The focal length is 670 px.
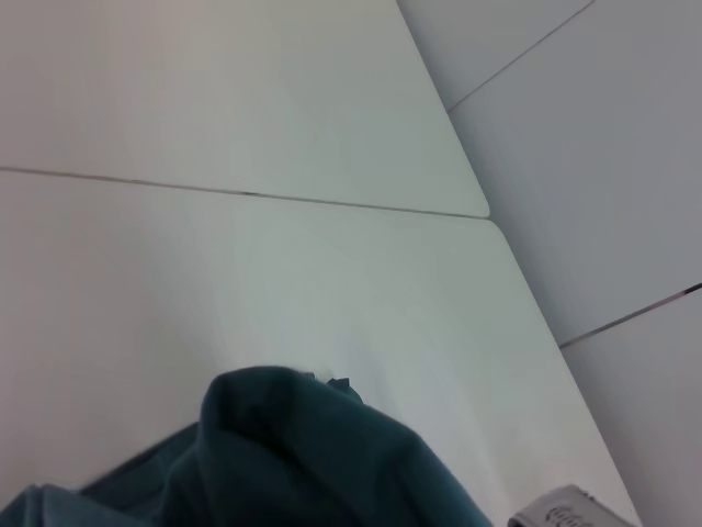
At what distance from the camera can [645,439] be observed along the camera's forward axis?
0.838 meters

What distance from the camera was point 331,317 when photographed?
0.572m

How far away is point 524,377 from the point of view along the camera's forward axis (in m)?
0.774

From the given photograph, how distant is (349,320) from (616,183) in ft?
1.452

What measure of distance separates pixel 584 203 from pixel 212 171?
52.3cm

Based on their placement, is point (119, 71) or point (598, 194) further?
point (598, 194)

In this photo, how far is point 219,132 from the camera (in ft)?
1.903

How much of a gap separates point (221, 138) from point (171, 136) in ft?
0.177

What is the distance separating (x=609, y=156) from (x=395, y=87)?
11.19 inches

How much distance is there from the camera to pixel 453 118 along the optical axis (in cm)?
98.1

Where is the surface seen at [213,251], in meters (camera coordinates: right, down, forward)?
(-0.099, -0.012, 0.507)

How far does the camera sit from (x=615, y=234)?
84.2 cm

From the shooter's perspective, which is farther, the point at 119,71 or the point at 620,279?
the point at 620,279

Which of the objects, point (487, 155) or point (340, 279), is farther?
point (487, 155)

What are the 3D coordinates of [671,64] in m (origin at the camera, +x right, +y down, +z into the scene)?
(0.382, -0.238, 0.787)

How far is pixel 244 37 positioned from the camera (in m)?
0.675

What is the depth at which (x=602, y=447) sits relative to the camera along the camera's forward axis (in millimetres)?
836
